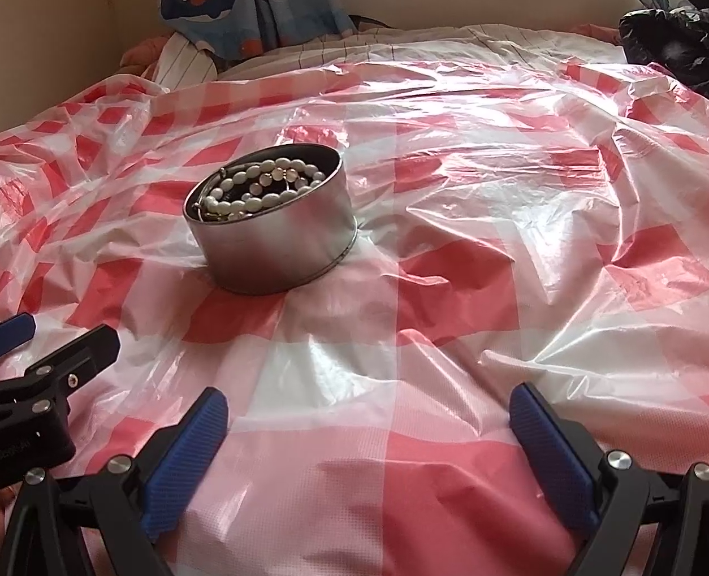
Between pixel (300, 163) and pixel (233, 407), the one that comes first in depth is pixel (233, 407).
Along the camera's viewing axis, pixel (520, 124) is 27.6 cm out.
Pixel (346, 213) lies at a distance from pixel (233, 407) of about 11.9 cm.
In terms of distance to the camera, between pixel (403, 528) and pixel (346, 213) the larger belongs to pixel (346, 213).
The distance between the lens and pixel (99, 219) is 26.1 cm.
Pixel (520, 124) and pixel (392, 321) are 25.3 cm apart.
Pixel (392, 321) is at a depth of 15.1 cm.
